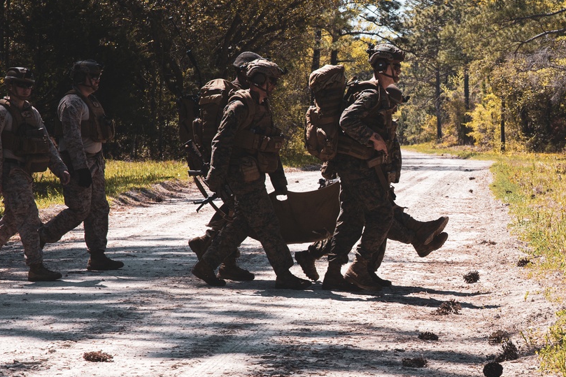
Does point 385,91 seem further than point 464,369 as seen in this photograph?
Yes

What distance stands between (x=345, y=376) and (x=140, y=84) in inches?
1846

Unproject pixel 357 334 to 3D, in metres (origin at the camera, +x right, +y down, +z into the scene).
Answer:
(0.53, 1.04, 10.56)

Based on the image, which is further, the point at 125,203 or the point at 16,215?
the point at 125,203

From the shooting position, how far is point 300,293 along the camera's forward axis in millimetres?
13865

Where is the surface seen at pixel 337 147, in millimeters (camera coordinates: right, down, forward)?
(517, -391, 14031)

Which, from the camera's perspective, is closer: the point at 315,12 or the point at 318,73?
the point at 318,73

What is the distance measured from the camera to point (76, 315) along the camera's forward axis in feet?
37.4

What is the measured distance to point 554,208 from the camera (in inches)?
911

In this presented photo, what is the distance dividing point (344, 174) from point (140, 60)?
33379 millimetres

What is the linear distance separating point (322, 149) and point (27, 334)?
4.57 m

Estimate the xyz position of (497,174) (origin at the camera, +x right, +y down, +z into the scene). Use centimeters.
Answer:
(624, -41, 4319)

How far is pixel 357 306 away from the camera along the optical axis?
1274cm

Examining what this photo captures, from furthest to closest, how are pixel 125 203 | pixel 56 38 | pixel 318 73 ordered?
pixel 56 38 → pixel 125 203 → pixel 318 73

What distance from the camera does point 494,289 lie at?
14134 mm

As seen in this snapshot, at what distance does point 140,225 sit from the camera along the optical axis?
23996 millimetres

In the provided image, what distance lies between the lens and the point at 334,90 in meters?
14.0

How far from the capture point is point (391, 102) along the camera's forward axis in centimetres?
1401

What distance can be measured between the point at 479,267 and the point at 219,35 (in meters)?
40.8

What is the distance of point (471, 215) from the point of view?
85.8 ft

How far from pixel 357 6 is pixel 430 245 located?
58275 millimetres

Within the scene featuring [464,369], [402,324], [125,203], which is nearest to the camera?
[464,369]

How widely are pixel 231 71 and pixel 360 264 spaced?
43.9 metres
